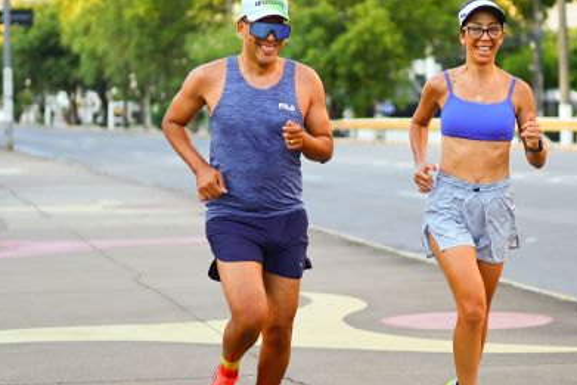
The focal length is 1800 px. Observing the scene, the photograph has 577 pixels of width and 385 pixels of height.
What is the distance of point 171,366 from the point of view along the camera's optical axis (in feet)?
31.9

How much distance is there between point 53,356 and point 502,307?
12.1 ft

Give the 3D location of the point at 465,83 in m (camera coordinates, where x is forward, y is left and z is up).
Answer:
(7.69, -0.76, 0.47)

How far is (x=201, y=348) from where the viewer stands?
1043cm

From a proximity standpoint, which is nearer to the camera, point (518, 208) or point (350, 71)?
point (518, 208)

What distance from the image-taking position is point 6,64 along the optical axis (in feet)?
190

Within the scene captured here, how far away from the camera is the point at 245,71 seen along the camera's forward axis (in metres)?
7.25

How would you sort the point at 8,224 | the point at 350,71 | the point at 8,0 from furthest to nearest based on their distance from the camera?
the point at 350,71, the point at 8,0, the point at 8,224

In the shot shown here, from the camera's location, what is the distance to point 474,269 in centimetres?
746

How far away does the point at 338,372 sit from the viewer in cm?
942

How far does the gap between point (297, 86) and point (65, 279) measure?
26.7ft

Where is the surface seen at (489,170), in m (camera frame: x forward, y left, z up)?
(7.61, -0.85, 0.09)

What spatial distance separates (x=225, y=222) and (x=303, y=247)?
36cm

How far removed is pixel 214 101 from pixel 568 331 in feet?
15.0

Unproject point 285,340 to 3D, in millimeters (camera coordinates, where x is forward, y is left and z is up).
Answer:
(7360, 12, -605)

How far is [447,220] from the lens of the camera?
7.57 metres

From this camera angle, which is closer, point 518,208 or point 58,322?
point 58,322

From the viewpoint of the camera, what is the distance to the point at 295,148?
278 inches

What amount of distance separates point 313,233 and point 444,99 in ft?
42.0

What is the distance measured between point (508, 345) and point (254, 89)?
373 cm

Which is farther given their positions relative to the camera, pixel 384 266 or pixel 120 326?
pixel 384 266

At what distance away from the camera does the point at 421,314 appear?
1218 cm

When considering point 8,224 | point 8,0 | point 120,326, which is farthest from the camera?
point 8,0
